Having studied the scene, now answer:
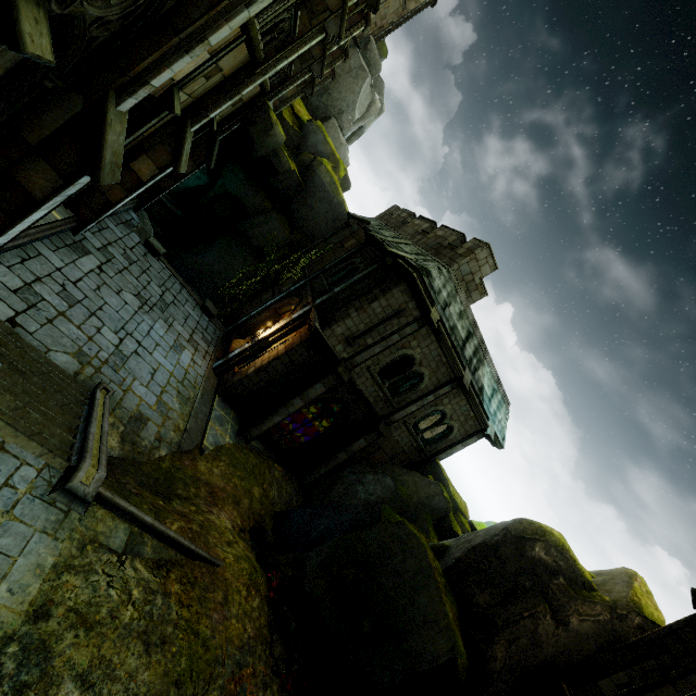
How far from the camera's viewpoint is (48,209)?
741 cm

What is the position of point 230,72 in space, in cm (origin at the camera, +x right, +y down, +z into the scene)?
(-365, -853, 1077)

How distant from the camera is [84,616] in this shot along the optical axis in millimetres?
4828

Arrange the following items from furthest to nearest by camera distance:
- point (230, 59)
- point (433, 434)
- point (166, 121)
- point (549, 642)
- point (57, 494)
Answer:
point (433, 434) → point (166, 121) → point (230, 59) → point (549, 642) → point (57, 494)

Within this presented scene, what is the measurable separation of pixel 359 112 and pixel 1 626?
36427mm

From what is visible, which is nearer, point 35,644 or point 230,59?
point 35,644

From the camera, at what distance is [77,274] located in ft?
38.0

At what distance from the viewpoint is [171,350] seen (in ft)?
46.2

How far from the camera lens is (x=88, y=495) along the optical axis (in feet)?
18.9

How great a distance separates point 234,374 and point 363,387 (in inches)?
227

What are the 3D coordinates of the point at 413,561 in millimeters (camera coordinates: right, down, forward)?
(1734, 5632, 9172)

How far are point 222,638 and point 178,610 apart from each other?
41.9 inches

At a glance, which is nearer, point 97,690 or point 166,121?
point 97,690

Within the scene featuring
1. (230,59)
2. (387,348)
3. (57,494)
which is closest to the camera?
(57,494)

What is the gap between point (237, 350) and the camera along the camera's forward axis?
16.2m

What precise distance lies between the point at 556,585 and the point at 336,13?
1734 cm

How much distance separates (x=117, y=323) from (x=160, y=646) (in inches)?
395

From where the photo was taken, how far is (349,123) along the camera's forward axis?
2939 centimetres

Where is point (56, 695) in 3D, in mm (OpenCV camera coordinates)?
(-3500, 4165, 4172)

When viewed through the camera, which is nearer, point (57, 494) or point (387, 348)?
point (57, 494)

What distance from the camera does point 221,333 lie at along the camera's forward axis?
1908 centimetres

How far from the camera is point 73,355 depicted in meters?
9.73

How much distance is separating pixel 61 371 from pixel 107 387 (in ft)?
3.98
